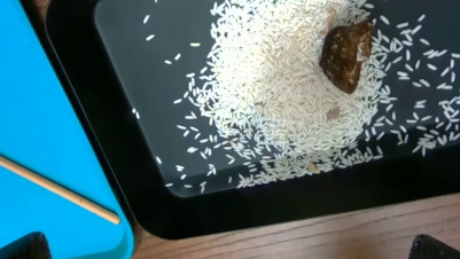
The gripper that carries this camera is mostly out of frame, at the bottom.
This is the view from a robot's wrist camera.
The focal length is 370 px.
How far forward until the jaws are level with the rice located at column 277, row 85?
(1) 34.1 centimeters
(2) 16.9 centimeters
2
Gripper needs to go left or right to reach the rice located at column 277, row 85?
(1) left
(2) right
2
